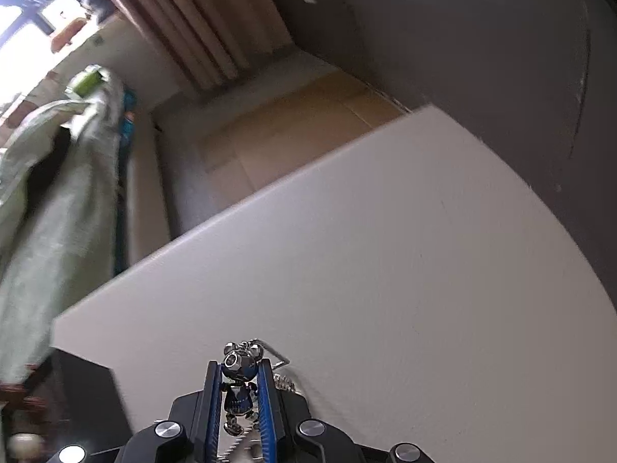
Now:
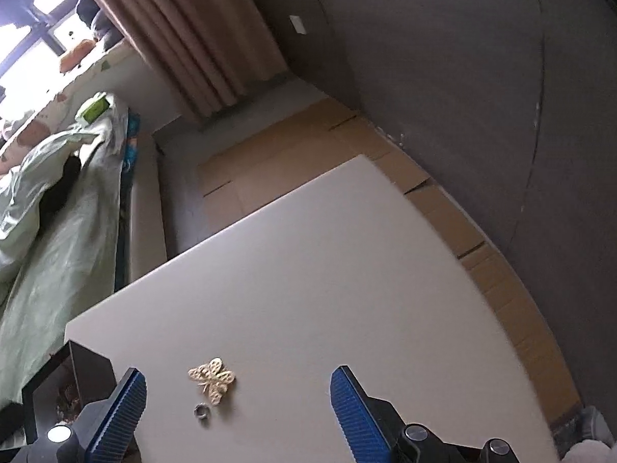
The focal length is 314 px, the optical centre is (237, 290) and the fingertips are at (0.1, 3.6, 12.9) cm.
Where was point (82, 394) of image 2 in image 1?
[72, 415]
